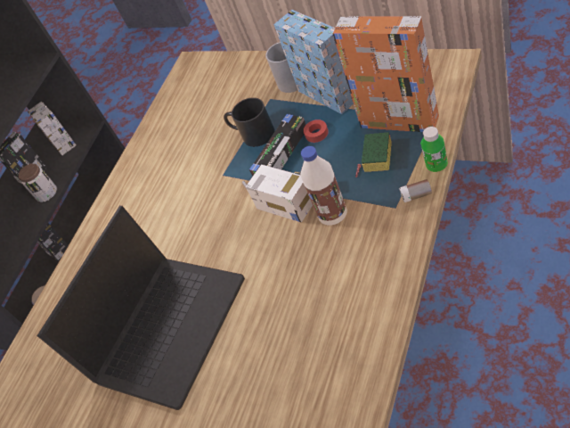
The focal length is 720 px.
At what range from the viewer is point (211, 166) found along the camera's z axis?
1.774 metres

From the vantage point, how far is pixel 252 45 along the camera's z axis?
231.2cm

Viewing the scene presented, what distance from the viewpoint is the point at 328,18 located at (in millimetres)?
2121

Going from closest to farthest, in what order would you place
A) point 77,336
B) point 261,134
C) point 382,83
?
point 77,336 → point 382,83 → point 261,134

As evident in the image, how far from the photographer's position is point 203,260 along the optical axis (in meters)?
1.593

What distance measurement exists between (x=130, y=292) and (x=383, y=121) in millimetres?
682

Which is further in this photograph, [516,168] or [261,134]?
[516,168]

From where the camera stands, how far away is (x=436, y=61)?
1770mm

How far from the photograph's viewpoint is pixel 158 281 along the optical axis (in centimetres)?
157.8

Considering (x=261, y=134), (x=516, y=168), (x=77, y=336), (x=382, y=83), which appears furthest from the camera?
(x=516, y=168)

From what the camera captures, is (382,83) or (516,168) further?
(516,168)

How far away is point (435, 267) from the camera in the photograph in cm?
220.0

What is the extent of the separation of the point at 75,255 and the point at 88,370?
0.367m

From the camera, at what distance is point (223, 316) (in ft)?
4.824

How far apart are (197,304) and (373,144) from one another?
0.523 metres

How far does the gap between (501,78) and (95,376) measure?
1395 millimetres

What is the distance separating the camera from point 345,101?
1736 mm

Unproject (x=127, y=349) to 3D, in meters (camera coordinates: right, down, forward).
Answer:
(-0.323, 0.277, 1.488)

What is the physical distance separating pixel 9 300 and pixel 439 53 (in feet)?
5.779

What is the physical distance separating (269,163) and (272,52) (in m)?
0.346

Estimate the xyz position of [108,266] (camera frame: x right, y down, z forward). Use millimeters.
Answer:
(-357, 105, 1462)

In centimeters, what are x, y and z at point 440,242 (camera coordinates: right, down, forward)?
(48.6, 9.1, 225.0)

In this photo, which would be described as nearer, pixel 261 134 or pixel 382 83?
pixel 382 83
